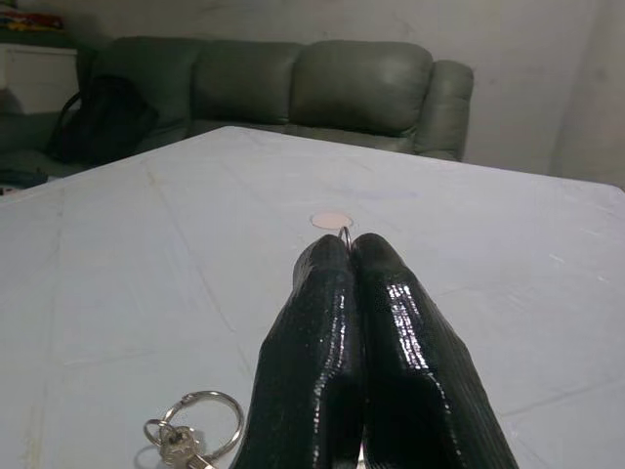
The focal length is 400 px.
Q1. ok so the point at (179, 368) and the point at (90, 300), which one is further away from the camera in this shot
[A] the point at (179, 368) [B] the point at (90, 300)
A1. B

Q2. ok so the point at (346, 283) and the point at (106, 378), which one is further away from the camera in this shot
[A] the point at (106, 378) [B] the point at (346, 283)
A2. A

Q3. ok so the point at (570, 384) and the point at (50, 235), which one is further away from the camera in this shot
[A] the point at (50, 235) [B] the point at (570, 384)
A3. A

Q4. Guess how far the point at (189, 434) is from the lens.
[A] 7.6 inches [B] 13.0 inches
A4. A

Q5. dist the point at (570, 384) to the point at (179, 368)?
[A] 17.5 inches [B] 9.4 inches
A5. B

